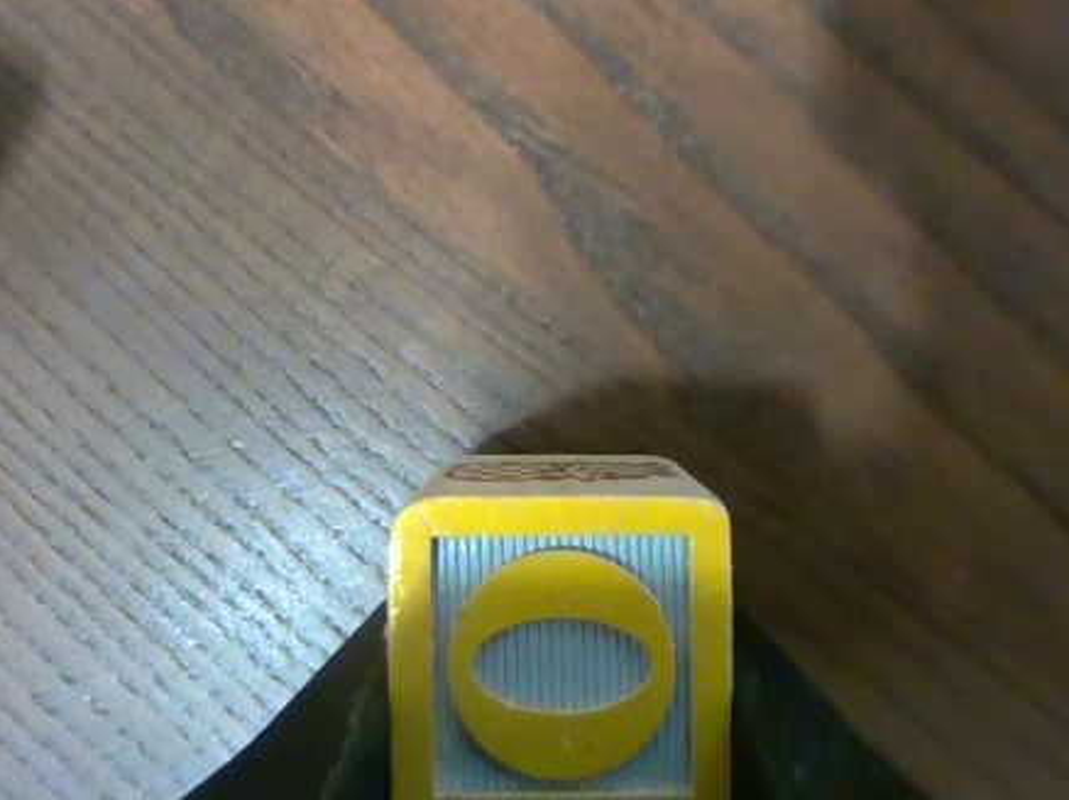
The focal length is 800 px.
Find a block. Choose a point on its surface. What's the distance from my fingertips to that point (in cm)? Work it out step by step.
Where the fingertips would meet: pixel (537, 642), depth ≈ 9.5 cm
Block: pixel (558, 556), depth ≈ 7.2 cm
Ahead = object depth − fingertip depth = 7.2 − 9.5 = -2.3 cm
Right of the fingertips ≈ 0.2 cm
Down from the fingertips ≈ -1.6 cm
Total distance = √(ahead² + right² + down²) = √((-2.3)² + 0.2² + (-1.6)²) = 2.8 cm
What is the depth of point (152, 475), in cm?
10.6
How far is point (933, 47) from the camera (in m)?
0.098
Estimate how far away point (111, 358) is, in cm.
10.7
